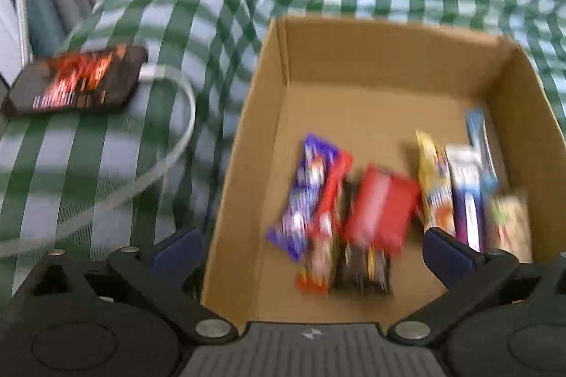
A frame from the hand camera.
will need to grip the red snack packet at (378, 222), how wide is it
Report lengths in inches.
I'd say 2.0 in.
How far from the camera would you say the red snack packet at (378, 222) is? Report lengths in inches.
I'd say 11.1 in.
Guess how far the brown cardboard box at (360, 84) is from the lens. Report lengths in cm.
Roughly 39.8 cm from the viewpoint.
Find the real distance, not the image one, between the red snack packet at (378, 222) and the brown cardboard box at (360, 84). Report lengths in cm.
~18.1 cm
